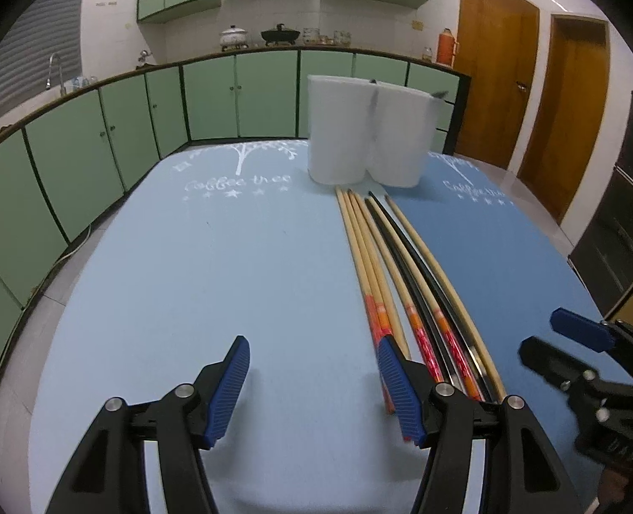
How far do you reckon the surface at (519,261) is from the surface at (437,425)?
250 mm
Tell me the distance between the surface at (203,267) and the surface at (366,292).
125 mm
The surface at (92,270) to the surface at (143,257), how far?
65 mm
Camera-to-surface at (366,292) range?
176 mm
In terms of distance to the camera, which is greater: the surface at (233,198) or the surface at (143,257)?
The surface at (233,198)
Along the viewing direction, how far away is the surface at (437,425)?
59 mm
